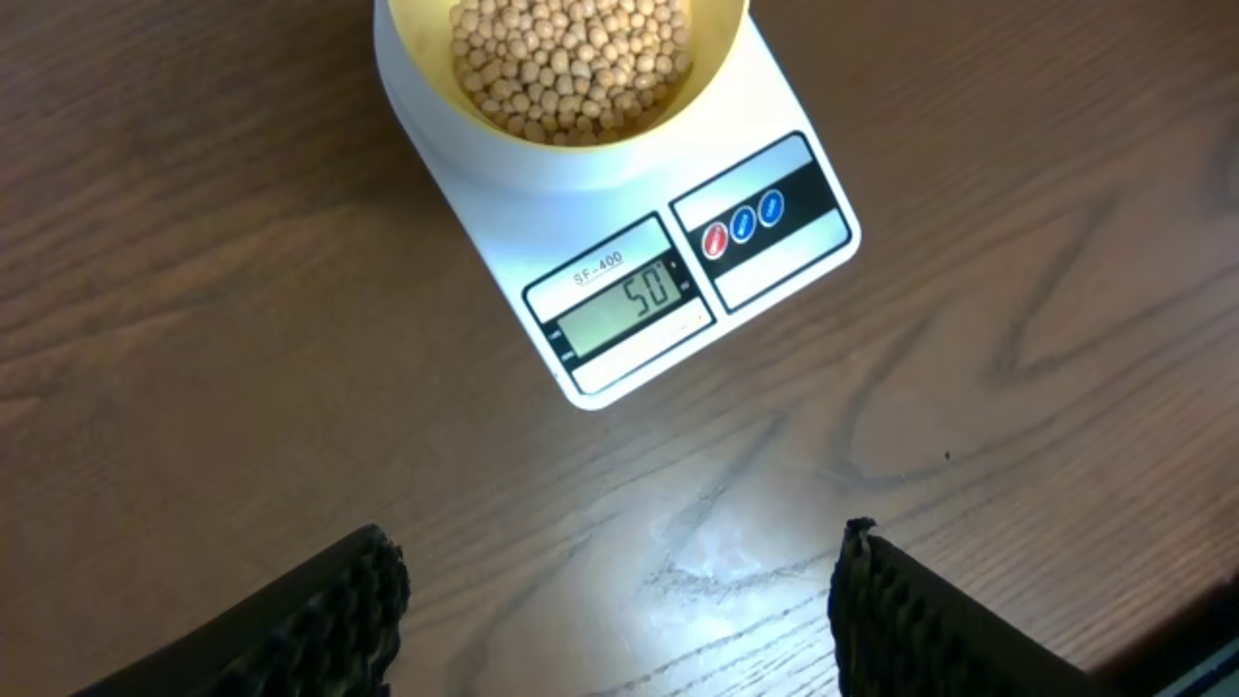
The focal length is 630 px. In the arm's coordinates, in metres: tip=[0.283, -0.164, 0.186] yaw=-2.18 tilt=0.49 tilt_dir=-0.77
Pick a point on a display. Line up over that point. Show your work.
Display: pixel (643, 293)
Where the gripper would land: (586, 434)
Error right in the image ~ 0.024 m
Error up in the image ~ 0.063 m
Image right, in the arm's axes = (cos(yaw), sin(yaw)) = (cos(-2.18), sin(-2.18)) = (-0.572, -0.820)
Image up, in the arm's axes = (-sin(yaw), cos(yaw)) = (0.820, -0.572)
Move = error right * image right + error up * image up = 0.024 * (-0.572, -0.820) + 0.063 * (0.820, -0.572) = (0.038, -0.056) m
Target = tip + move = (0.283, -0.164) + (0.038, -0.056) = (0.321, -0.220) m
Length of the move = sqrt(0.038**2 + (-0.056)**2) = 0.068 m
Lined up to begin with (within 0.02 m)? 0.068 >= 0.02, so no
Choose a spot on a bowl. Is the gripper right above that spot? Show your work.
Bowl: pixel (517, 163)
Where the gripper would land: (586, 434)
Error right in the image ~ -0.026 m
Error up in the image ~ 0.102 m
Image right, in the arm's axes = (cos(yaw), sin(yaw)) = (cos(-2.18), sin(-2.18)) = (-0.572, -0.820)
Image up, in the arm's axes = (-sin(yaw), cos(yaw)) = (0.820, -0.572)
Move = error right * image right + error up * image up = -0.026 * (-0.572, -0.820) + 0.102 * (0.820, -0.572) = (0.099, -0.037) m
Target = tip + move = (0.283, -0.164) + (0.099, -0.037) = (0.382, -0.201) m
Length of the move = sqrt(0.099**2 + (-0.037)**2) = 0.106 m
Lined up (within 0.02 m)? 0.106 >= 0.02, so no
